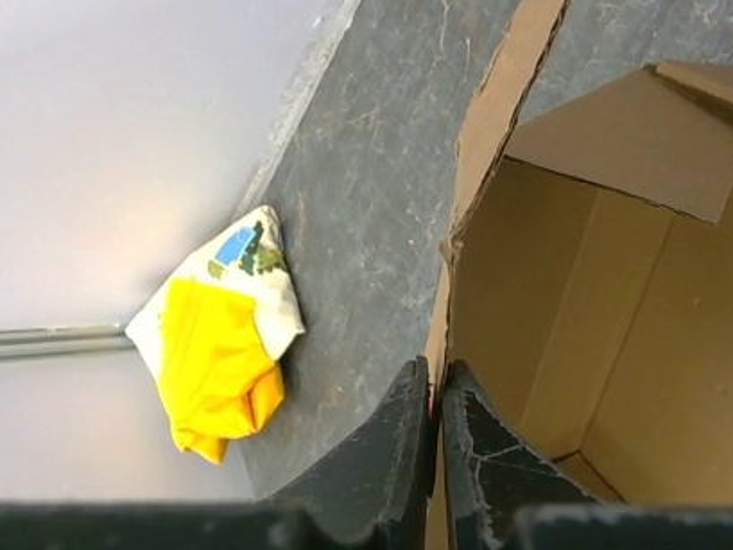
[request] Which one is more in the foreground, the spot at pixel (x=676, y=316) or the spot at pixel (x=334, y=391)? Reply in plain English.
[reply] The closer one is the spot at pixel (x=676, y=316).
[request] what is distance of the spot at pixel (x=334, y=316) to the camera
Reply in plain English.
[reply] About 28.0 inches from the camera.
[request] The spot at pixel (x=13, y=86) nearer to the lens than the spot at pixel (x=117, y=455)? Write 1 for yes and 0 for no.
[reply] 1
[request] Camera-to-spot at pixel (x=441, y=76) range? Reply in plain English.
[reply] The spot at pixel (x=441, y=76) sits about 22.0 inches away.
